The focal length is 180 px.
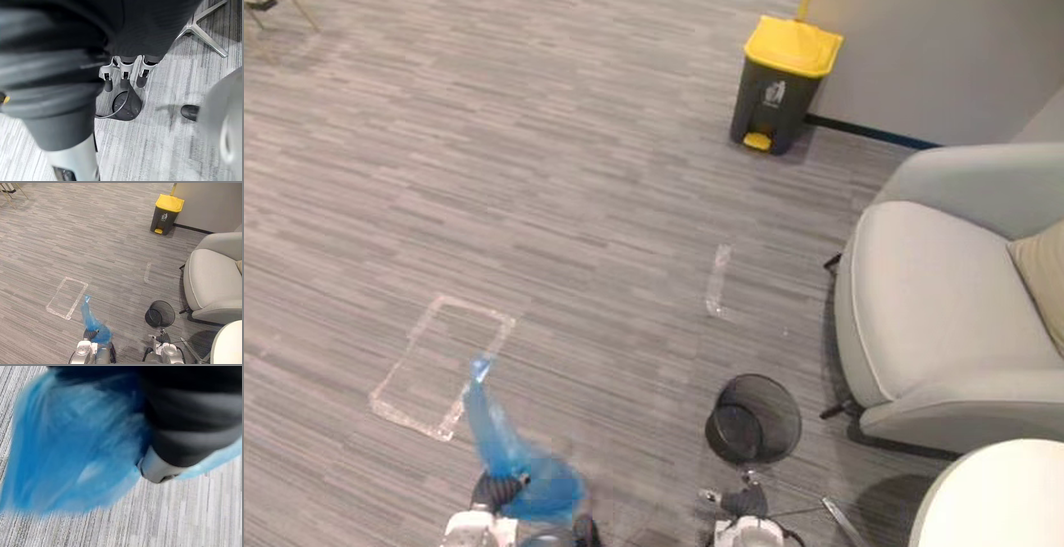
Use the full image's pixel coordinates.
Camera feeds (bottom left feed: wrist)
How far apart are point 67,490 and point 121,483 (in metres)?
0.034

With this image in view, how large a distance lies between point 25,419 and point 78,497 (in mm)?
60

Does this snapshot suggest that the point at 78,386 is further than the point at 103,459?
No

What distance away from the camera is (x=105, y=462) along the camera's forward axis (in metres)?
0.101

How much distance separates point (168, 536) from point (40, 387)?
0.844 meters

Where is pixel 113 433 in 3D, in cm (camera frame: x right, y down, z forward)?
(-0.3, -1.1, 8.7)

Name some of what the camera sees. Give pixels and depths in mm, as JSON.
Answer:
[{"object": "blue bag", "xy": [73, 452], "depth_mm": 94}]

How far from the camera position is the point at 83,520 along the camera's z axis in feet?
2.013

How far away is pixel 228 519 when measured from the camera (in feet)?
3.547

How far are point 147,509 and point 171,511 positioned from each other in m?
0.149

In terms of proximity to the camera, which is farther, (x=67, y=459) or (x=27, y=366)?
(x=27, y=366)

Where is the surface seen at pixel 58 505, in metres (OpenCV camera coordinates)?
(-0.043, 0.034, 0.125)

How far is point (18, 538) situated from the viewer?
1.719ft

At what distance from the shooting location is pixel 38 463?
0.100m

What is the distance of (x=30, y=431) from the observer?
8.7 centimetres

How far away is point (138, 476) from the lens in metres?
0.116

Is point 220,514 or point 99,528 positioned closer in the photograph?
point 99,528

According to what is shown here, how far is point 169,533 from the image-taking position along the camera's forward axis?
2.591 feet
